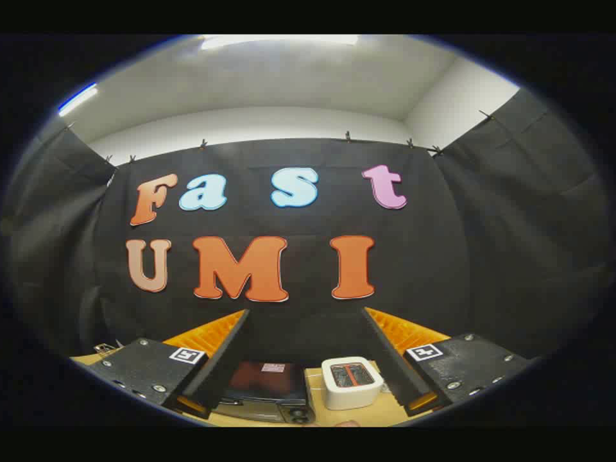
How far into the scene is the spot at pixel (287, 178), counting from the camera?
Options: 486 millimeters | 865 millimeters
865 millimeters
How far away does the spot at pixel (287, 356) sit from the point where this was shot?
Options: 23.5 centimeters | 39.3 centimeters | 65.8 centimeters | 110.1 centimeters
65.8 centimeters
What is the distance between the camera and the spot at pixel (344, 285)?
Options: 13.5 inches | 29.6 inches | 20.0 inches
29.6 inches
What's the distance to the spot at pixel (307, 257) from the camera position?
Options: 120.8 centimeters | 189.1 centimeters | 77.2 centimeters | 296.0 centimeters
77.2 centimeters
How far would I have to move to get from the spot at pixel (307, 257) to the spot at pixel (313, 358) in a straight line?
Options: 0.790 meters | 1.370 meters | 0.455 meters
0.455 meters
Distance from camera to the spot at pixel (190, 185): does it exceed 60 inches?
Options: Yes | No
No
